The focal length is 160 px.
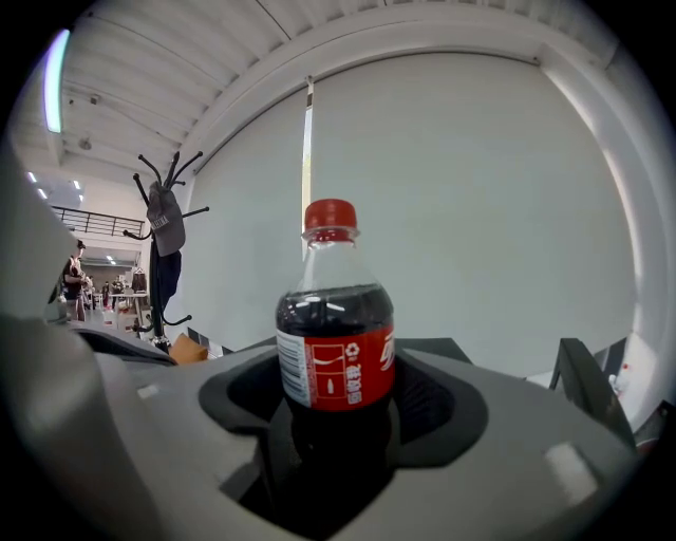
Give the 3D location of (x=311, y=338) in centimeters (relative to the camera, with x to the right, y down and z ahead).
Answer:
(-1.3, 3.1, 6.8)

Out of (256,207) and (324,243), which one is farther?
(256,207)

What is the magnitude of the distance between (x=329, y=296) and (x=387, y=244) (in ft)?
1.650

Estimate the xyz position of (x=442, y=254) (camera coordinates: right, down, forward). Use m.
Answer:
(0.334, -0.049, 0.464)

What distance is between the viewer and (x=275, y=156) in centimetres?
77.8

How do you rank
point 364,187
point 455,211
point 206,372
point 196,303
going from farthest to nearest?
1. point 196,303
2. point 364,187
3. point 455,211
4. point 206,372

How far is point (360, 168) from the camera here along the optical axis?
1.901 ft

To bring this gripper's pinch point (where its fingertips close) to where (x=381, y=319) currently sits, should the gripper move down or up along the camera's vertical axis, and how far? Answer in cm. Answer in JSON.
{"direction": "up", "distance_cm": 2.8}

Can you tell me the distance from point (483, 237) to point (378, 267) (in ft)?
1.217

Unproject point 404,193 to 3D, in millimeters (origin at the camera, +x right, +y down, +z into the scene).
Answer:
(231, -269, 514)

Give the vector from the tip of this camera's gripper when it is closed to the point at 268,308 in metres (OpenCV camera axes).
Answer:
(-0.340, 0.138, 0.634)

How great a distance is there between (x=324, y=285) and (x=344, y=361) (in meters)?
0.037

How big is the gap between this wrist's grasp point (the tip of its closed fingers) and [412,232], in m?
0.502

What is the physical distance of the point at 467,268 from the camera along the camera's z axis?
0.430 metres

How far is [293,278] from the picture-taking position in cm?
68.5

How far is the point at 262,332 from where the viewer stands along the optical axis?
0.759m

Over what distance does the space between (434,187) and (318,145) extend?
0.576 m

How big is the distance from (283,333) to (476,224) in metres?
0.616

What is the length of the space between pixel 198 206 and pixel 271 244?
48.28 inches

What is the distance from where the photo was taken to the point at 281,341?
7.9cm

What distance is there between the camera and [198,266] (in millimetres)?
1094

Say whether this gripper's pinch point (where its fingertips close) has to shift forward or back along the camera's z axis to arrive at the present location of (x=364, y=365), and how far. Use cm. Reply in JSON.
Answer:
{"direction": "back", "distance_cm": 3.8}

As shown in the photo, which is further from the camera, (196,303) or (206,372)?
(196,303)

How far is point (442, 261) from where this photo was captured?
46.4 centimetres

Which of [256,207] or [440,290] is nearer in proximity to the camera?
[440,290]

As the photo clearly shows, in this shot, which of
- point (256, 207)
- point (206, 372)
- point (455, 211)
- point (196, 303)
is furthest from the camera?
point (196, 303)

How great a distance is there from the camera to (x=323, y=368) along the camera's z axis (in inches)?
2.62
